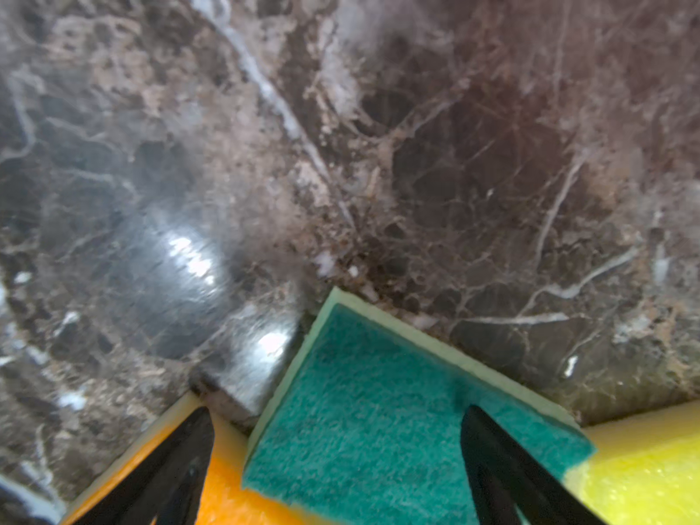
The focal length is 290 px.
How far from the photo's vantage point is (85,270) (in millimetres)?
93

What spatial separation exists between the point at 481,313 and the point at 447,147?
0.061 m

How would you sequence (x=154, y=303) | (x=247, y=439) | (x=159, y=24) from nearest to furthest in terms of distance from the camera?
(x=159, y=24), (x=154, y=303), (x=247, y=439)

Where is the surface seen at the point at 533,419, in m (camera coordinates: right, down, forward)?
(0.065, 0.052, 0.111)

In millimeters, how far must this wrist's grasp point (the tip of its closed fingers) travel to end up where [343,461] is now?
23

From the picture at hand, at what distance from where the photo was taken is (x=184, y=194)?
0.297ft

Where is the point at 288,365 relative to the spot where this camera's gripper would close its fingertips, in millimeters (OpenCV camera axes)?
(-18, -11, 19)

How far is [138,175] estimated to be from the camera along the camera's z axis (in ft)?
0.286

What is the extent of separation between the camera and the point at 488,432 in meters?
0.085

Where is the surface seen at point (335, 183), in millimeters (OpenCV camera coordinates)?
(-5, -24, 97)

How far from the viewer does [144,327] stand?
0.332 feet

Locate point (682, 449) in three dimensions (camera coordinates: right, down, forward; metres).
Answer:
(0.136, 0.071, 0.131)

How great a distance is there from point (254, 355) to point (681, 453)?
0.176 metres

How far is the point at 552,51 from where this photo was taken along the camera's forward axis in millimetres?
95

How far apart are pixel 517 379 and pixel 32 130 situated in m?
0.191

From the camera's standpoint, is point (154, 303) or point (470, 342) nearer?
point (154, 303)

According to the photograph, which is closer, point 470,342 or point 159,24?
point 159,24

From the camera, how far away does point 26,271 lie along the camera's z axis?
0.090 m

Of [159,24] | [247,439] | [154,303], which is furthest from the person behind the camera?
[247,439]

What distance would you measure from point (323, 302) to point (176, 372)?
6.0 cm

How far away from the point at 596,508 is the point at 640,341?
6.8 centimetres

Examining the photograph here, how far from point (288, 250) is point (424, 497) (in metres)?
0.104

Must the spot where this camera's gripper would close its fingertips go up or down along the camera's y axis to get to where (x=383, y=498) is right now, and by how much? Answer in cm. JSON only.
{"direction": "down", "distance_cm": 3.6}

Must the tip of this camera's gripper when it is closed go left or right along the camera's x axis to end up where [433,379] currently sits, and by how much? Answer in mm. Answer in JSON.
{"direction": "right", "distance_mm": 34}

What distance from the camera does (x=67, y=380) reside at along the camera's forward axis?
0.337 ft

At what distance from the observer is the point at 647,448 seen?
13.1cm
